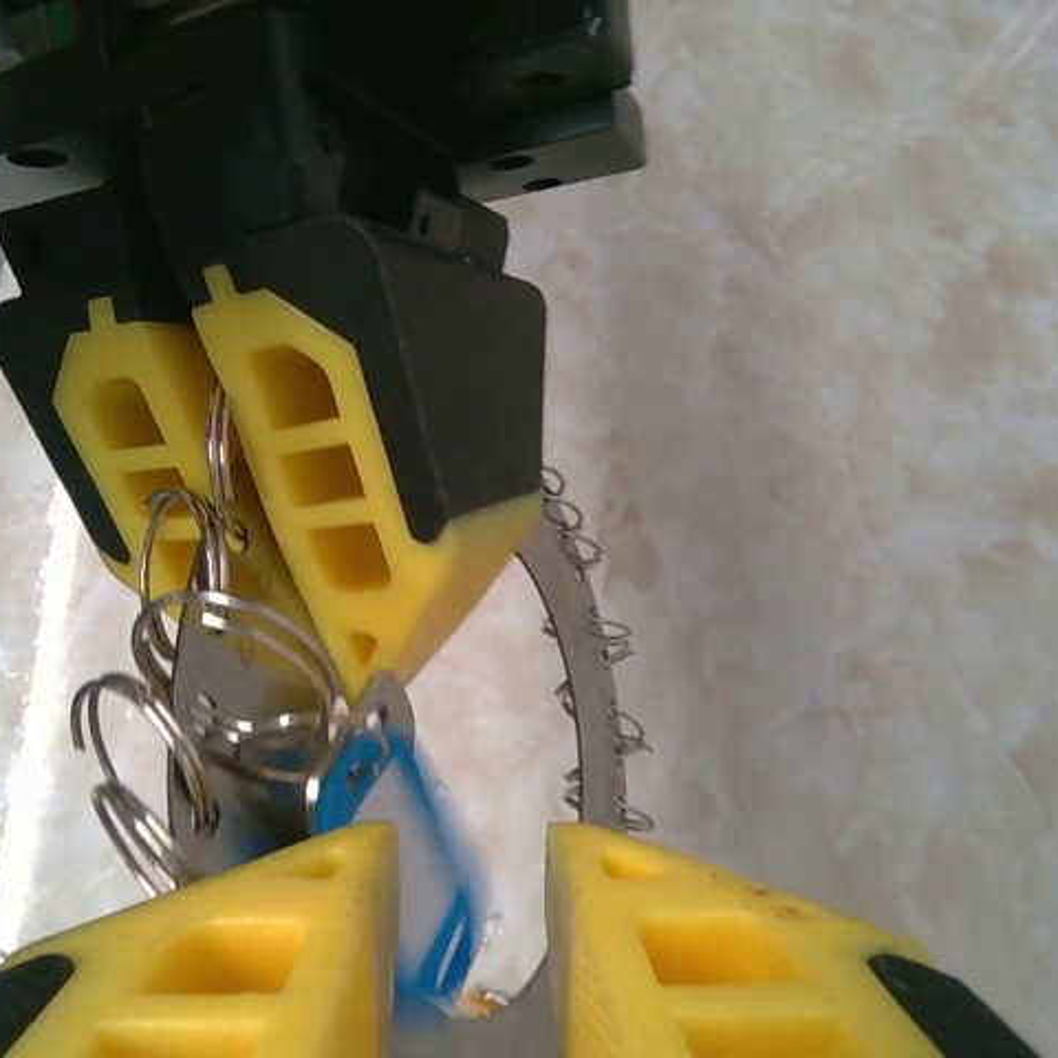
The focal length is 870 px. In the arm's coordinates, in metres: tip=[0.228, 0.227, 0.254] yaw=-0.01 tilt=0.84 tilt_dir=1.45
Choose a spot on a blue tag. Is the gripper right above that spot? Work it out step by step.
Blue tag: pixel (378, 781)
Going straight down, the gripper lands at: (444, 870)
Gap right in the picture ~ -0.010 m
Gap up in the picture ~ 0.011 m
Picture right, in the arm's axes = (cos(yaw), sin(yaw)) = (cos(-0.01), sin(-0.01)) = (1.000, -0.010)
Picture up, in the arm's axes = (-sin(yaw), cos(yaw)) = (0.010, 1.000)
Move = gap right * picture right + gap up * picture up = -0.010 * (1.000, -0.010) + 0.011 * (0.010, 1.000) = (-0.010, 0.011) m
New position = tip + move = (0.228, 0.227) + (-0.010, 0.011) = (0.218, 0.238) m
Length of the move = sqrt((-0.010)**2 + 0.011**2) = 0.015 m
Lined up (within 0.02 m)? 0.015 < 0.02, so yes
